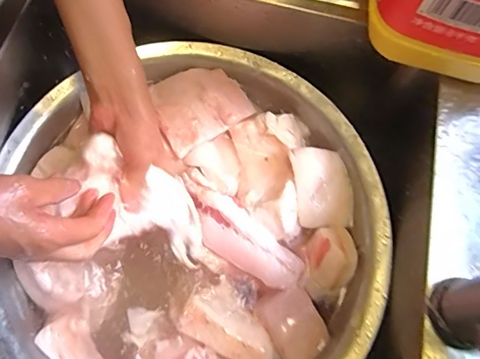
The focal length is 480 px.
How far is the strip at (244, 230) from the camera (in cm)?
50.6
